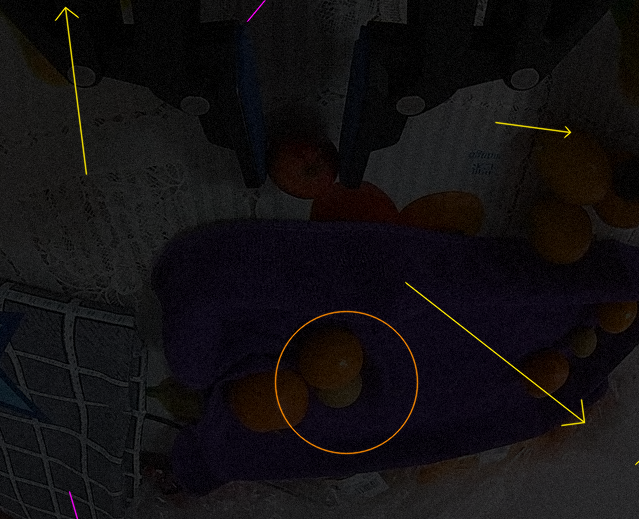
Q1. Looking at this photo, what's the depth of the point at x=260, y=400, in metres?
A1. As far as I can tell, the point at x=260, y=400 is 0.178 m from the camera.

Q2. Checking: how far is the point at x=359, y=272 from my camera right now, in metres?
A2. The depth of the point at x=359, y=272 is 0.135 m.

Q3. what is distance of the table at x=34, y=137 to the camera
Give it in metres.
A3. The table at x=34, y=137 has a depth from the camera of 0.106 m.

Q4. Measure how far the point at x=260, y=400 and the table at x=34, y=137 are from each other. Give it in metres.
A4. The vector from the point at x=260, y=400 to the table at x=34, y=137 has a length of 0.157 m.

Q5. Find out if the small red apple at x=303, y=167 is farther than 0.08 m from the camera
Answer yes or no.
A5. Yes

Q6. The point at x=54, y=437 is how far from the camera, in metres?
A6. The point at x=54, y=437 is at a depth of 0.198 m.

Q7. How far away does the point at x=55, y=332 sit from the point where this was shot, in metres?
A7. In this image, the depth of the point at x=55, y=332 is roughly 0.140 m.

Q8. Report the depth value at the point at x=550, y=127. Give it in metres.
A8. The z-distance from the camera to the point at x=550, y=127 is 0.138 m.

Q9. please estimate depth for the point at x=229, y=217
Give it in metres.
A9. The estimated depth of the point at x=229, y=217 from the camera is 0.147 m.

